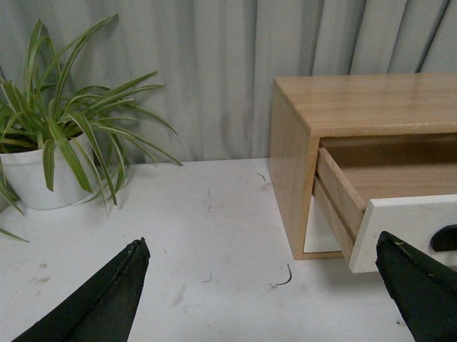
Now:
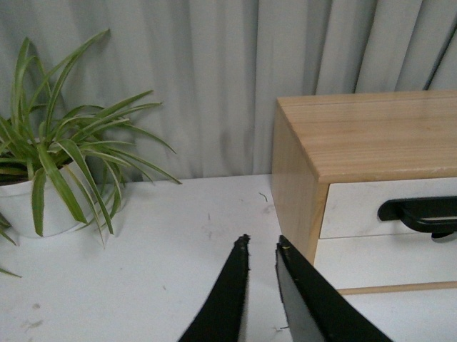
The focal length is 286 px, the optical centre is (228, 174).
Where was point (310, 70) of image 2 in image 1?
[306, 54]
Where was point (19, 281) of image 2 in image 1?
[27, 245]
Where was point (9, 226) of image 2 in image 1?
[18, 199]
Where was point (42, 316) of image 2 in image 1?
[49, 274]
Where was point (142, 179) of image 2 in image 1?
[144, 161]
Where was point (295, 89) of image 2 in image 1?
[292, 73]
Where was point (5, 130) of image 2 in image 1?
[18, 101]
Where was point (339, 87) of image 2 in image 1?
[334, 72]
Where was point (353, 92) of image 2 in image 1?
[348, 74]
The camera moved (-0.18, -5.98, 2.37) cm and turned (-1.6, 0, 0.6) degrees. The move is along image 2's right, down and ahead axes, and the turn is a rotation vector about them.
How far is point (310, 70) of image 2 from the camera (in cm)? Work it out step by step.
Same point in image 1: (306, 54)
Lens distortion: small
With the camera's turn undone = (306, 54) rotated by (1.6, 0, -0.6) degrees = (306, 44)
Shift in y = 44 − 70 = -26 px
Pixels from centre = 44 − 174 = -130 px
Depth = (focal length × move down − pixels from centre × move ahead) / shift = (286 × (-5.98) − (-130) × 2.37) / (-26) = (-1710.28 − (-308.1)) / (-26) = -1402.18 / (-26) = 53.9 cm
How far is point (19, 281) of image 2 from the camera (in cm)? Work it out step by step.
Same point in image 1: (27, 245)
Lens distortion: small
With the camera's turn undone = (27, 245) rotated by (1.6, 0, -0.6) degrees = (29, 239)
Shift in y = 239 − 281 = -42 px
Pixels from centre = 239 − 174 = 65 px
Depth = (focal length × move down − pixels from centre × move ahead) / shift = (286 × (-5.98) − 65 × 2.37) / (-42) = (-1710.28 − 154.05) / (-42) = -1864.33 / (-42) = 44.4 cm
